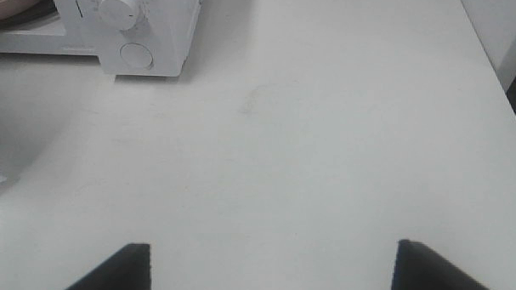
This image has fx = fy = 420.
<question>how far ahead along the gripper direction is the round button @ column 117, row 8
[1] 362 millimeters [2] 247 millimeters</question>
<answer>1</answer>
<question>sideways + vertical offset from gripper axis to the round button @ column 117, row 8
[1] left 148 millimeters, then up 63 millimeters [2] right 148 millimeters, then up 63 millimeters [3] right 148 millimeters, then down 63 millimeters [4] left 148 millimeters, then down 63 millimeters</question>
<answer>1</answer>
